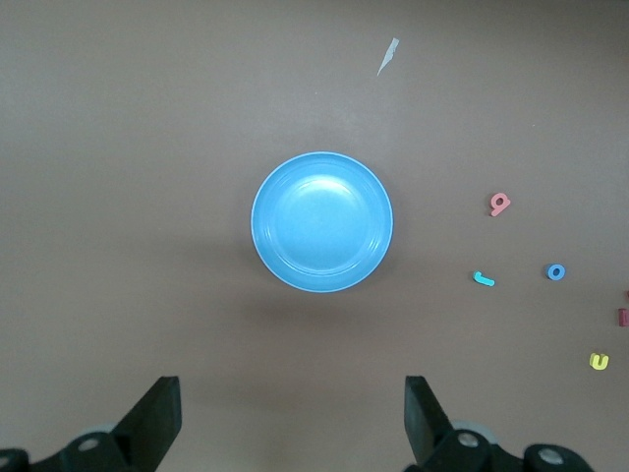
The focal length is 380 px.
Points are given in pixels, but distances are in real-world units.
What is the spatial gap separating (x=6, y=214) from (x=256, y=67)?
0.420m

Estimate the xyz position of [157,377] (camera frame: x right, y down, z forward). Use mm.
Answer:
(-249, 213, 590)

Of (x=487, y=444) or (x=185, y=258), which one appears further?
(x=185, y=258)

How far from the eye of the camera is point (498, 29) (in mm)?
514

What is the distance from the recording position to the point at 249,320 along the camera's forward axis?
22.69 inches

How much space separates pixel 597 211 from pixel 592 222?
1.7cm

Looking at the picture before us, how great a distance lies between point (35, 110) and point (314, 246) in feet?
1.419

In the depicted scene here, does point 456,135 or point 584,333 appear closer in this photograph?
point 456,135

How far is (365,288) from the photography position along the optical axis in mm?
570

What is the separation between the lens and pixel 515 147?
1.769 feet

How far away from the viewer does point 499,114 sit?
20.94 inches

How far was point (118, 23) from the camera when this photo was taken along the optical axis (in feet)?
1.671

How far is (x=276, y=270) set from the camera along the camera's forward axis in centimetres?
54.2

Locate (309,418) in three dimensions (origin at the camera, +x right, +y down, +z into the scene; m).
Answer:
(-0.013, 0.283, 0.602)

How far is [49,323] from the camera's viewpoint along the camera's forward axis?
1.887 feet

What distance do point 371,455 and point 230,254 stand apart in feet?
1.301

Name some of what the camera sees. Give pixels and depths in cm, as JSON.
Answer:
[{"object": "blue plate", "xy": [320, 221], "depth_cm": 54.7}]

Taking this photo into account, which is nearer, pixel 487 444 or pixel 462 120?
pixel 487 444
